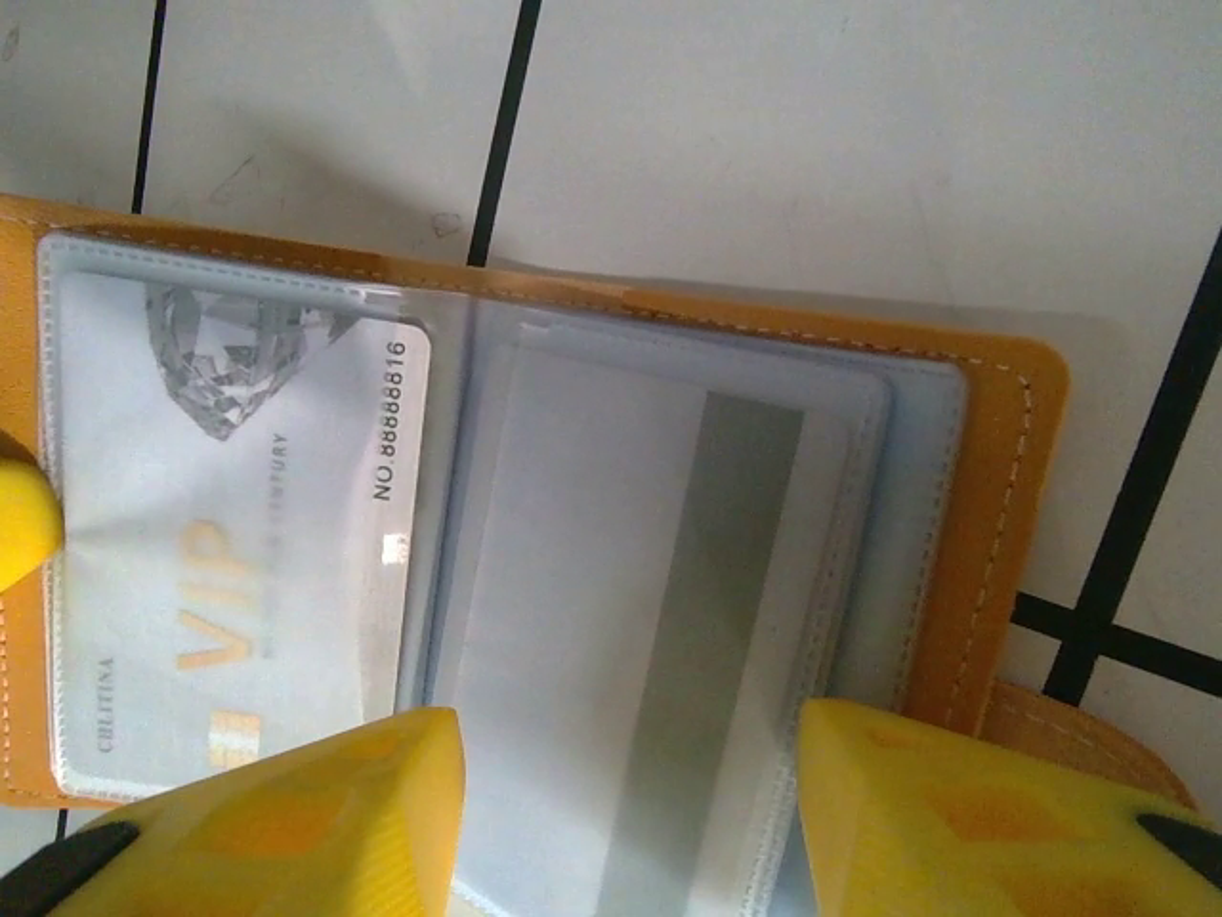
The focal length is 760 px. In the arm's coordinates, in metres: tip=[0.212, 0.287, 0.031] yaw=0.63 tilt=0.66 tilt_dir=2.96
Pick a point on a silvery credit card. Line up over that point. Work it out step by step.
Silvery credit card: pixel (231, 415)
Where the gripper would land: (667, 716)
Gap right in the picture ≈ -0.061 m
Gap up in the picture ≈ 0.043 m
Picture right, in the arm's axes = (cos(yaw), sin(yaw)) = (cos(0.63), sin(0.63)) = (0.808, 0.589)
Picture up, in the arm's axes = (-sin(yaw), cos(yaw)) = (-0.589, 0.808)
Move = gap right × picture right + gap up × picture up = -0.061 × (0.808, 0.589) + 0.043 × (-0.589, 0.808) = (-0.075, -0.001) m
Target = tip + move = (0.212, 0.287) + (-0.075, -0.001) = (0.137, 0.286) m
Length of the move = √((-0.075)² + (-0.001)²) = 0.075 m
Lined up to begin with (within 0.02 m)? 0.075 ≥ 0.02, so no
